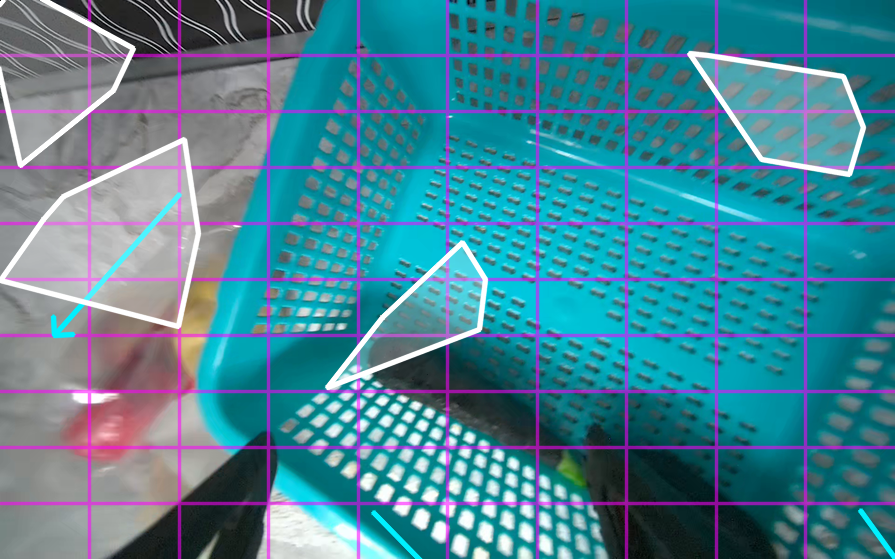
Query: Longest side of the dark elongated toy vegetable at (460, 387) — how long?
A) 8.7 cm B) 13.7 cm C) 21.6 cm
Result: B)
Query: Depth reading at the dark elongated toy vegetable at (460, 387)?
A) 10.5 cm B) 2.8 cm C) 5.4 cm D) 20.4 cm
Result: D)
